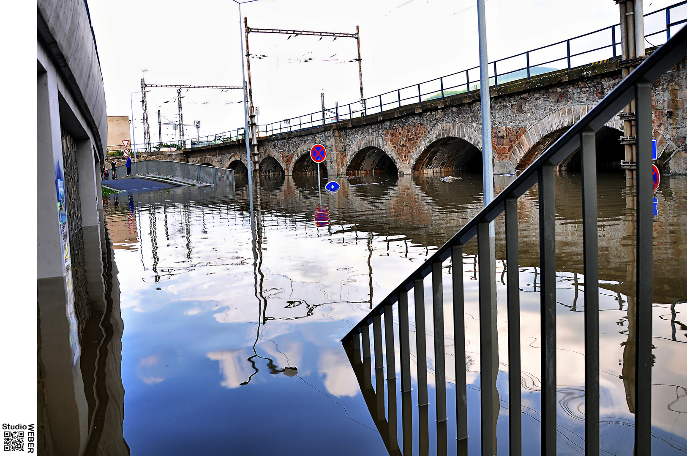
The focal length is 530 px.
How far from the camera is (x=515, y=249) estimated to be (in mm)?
1674

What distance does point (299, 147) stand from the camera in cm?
3625

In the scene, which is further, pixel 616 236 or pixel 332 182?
pixel 332 182

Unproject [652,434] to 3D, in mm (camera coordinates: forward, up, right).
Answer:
(2291, -897, 1341)

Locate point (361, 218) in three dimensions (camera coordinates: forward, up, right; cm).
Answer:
(1027, 19, 35)

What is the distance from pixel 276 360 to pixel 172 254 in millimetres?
4534

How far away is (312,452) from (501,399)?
1021 mm

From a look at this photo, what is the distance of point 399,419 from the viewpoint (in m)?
2.62

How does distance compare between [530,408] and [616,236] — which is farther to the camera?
[616,236]

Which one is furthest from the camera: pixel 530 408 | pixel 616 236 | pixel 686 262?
pixel 616 236

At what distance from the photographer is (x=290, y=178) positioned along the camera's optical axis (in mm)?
34656

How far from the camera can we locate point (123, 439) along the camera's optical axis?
2467 millimetres

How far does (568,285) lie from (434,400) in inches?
89.3

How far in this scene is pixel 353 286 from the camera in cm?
511

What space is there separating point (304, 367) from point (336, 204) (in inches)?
415

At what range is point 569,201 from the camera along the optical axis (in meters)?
10.4

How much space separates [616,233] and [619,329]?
3.51 metres

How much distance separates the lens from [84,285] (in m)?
5.58

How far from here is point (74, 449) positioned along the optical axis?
2369mm

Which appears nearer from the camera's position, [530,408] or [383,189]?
[530,408]

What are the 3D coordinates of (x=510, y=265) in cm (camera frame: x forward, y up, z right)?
(169, -12, 54)

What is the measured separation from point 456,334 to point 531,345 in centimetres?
146

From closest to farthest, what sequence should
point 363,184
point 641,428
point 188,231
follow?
point 641,428, point 188,231, point 363,184
